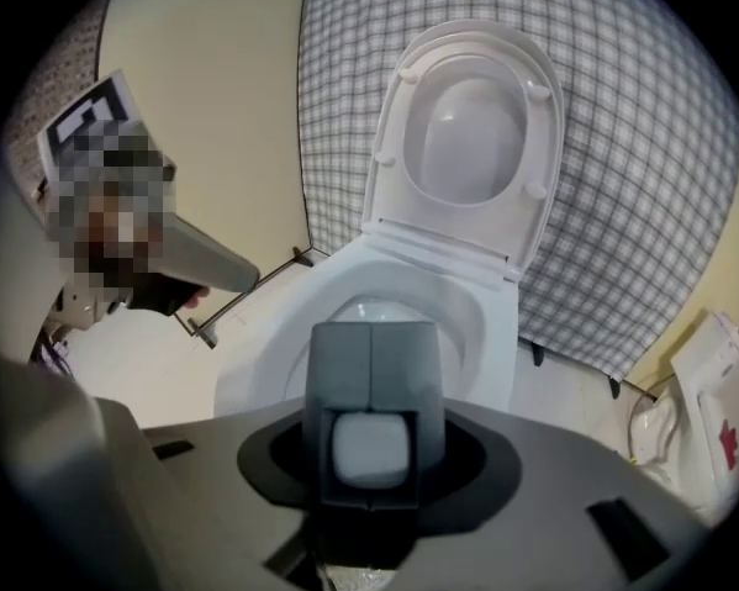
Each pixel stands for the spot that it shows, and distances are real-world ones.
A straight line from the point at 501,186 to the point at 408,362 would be 0.42 metres long.
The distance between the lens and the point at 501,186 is 0.29 metres.
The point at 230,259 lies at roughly 0.10 metres from the camera.
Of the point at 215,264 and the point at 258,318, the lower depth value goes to the point at 215,264.
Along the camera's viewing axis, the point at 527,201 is 0.25 metres out.
